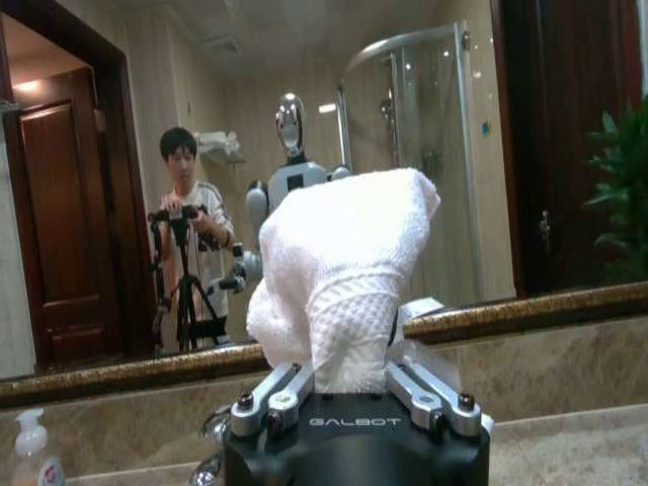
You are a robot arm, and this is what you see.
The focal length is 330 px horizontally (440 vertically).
Question: Is the spot at pixel (69, 356) farther from the camera than the spot at pixel (205, 35), or is it the other way around?
Answer: spot at pixel (205, 35)

Question: Where along the depth axis is the spot at pixel (279, 44), counting from the camera (cm)? Digits only.
Answer: 275

Question: depth of the spot at pixel (103, 340)
I need it in cm. Digits only.
Answer: 209

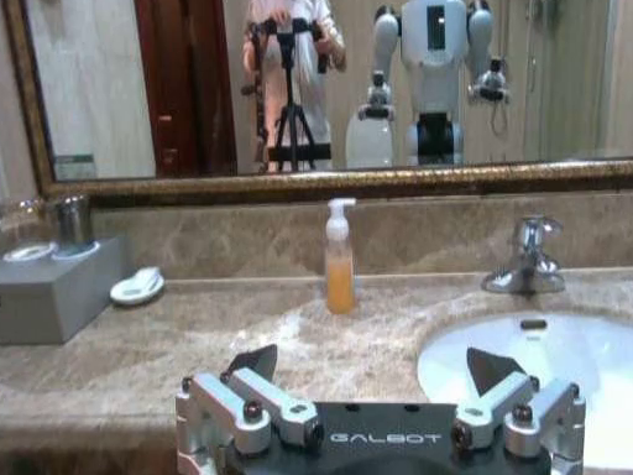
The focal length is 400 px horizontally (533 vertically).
Question: Is the spot at pixel (200, 26) farther from the camera than the spot at pixel (461, 287), or is it the other way around?
Answer: spot at pixel (200, 26)

Question: Where along the depth axis is the spot at pixel (560, 470), counting from the camera (cm)? Digits only.
Answer: 14

Question: depth of the spot at pixel (51, 210)
I need it in cm. Digits only.
Answer: 85

